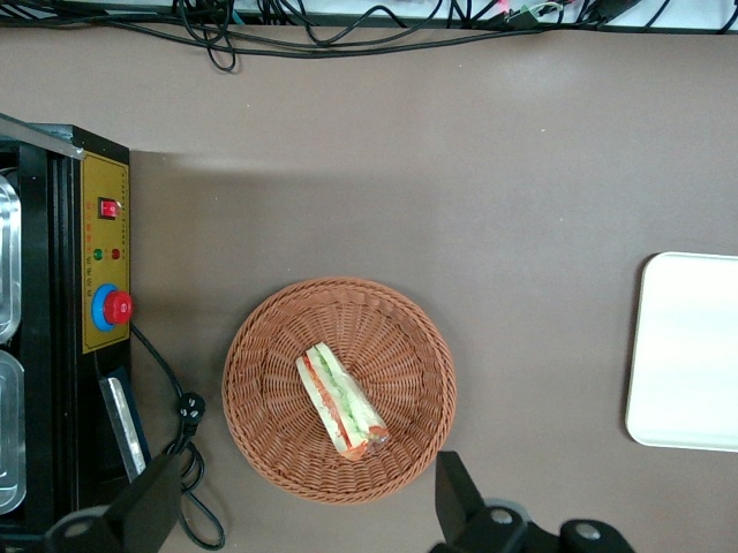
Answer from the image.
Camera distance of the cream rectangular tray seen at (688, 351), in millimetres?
607
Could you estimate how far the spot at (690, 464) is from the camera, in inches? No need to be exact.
24
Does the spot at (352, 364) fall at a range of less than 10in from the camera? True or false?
false
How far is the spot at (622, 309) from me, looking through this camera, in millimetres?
608
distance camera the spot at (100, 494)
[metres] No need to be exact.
0.52
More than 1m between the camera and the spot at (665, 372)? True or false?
false
